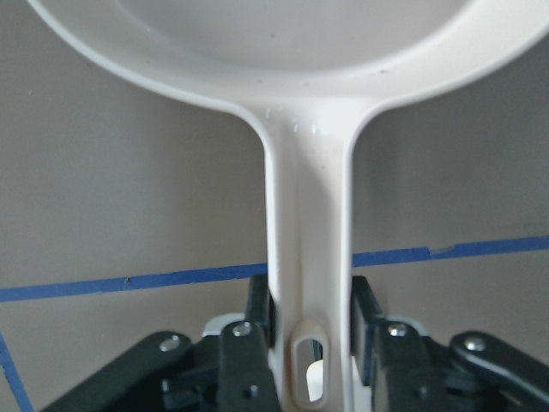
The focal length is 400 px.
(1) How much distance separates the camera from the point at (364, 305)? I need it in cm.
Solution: 12.8 centimeters
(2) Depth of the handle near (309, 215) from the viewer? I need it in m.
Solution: 0.147 meters
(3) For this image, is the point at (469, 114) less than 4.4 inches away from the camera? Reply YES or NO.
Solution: NO
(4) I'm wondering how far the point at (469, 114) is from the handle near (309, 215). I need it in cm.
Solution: 13.2 centimeters
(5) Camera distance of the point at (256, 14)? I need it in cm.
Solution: 18.2 centimeters
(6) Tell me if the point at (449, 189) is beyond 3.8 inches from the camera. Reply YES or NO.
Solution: YES
